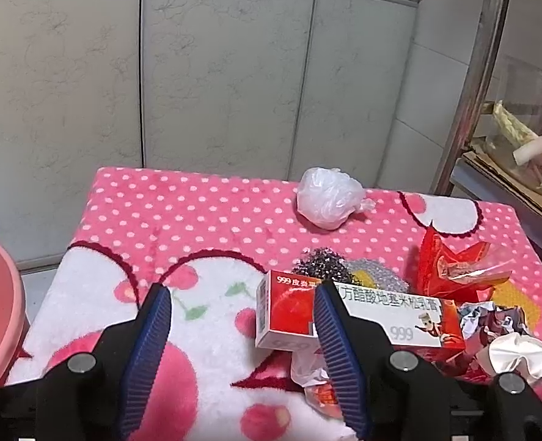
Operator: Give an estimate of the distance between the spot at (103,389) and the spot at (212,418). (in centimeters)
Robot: 16.3
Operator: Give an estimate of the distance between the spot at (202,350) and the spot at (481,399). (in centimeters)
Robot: 20.8
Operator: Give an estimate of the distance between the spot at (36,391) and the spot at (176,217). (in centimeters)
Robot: 29.9
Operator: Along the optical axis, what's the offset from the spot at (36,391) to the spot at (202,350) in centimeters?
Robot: 18.6
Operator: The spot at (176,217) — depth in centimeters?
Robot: 35.6
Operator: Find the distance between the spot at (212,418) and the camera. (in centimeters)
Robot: 21.0
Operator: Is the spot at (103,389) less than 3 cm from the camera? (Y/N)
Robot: N
